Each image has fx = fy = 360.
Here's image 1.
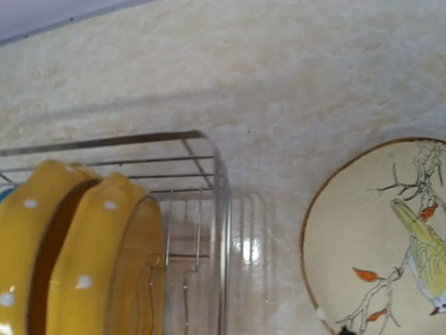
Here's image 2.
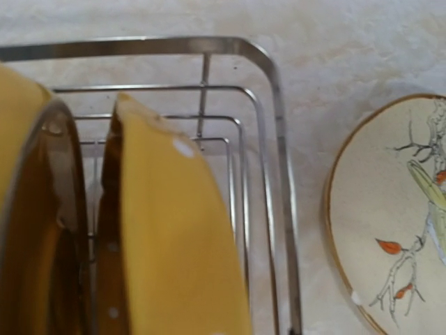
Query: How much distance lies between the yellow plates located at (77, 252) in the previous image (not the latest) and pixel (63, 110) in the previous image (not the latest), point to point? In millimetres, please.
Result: 350
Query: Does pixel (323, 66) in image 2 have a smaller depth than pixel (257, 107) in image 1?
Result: Yes
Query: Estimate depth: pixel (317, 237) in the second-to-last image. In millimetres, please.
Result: 296
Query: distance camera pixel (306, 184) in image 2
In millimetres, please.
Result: 258
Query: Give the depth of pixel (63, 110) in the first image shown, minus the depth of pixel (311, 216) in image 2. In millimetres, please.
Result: 205
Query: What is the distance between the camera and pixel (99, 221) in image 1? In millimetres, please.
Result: 178
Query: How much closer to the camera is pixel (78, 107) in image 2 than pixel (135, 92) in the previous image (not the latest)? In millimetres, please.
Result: 172
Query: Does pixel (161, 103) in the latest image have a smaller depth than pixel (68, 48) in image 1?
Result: Yes
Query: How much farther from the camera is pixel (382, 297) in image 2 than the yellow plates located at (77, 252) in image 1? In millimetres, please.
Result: 73
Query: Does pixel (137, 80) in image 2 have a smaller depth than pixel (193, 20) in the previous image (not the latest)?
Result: Yes
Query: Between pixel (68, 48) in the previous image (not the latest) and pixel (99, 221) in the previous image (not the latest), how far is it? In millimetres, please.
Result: 420
